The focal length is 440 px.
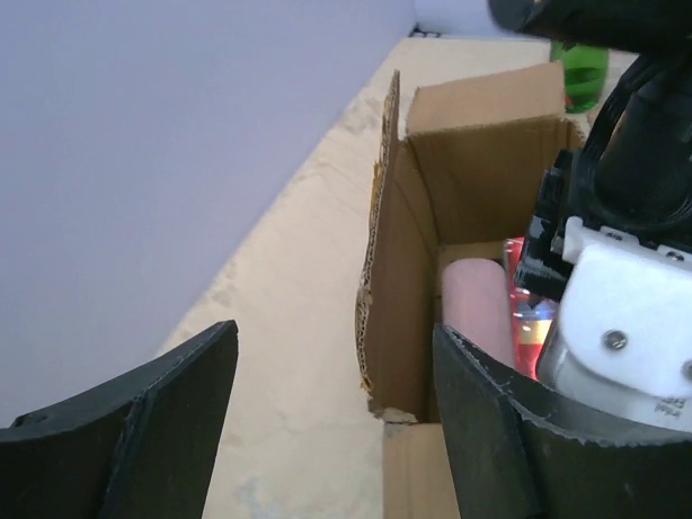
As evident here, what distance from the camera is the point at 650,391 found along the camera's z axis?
0.353 feet

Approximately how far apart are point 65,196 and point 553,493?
0.542 metres

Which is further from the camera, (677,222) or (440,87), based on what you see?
(440,87)

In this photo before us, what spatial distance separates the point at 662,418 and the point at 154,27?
0.568 meters

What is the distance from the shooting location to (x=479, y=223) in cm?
49.4

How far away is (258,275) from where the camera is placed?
0.632 m

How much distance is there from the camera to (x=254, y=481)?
47.0 cm

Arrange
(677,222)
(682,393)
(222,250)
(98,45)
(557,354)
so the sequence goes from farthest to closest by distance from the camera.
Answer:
(222,250)
(98,45)
(677,222)
(557,354)
(682,393)

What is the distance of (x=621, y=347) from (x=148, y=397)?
0.114 metres

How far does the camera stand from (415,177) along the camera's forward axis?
1.448ft

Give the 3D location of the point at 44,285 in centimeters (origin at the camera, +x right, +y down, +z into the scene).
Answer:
(-33.3, 2.9, 48.9)

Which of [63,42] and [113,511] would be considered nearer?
[113,511]

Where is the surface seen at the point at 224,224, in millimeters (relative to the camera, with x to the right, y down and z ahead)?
(-178, -52, 652)

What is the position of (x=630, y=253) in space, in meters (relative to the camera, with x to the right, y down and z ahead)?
(0.080, -0.002, 0.120)

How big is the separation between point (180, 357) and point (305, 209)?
1.862 ft

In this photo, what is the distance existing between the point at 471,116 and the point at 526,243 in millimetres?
253

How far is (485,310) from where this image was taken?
39.8 centimetres

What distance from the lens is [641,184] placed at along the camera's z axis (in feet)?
0.517

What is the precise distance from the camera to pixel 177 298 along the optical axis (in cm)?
62.7

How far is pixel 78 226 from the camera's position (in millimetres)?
497

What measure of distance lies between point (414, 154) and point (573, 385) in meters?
0.347

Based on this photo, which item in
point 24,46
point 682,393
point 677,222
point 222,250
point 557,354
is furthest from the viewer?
point 222,250

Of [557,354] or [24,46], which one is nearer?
[557,354]
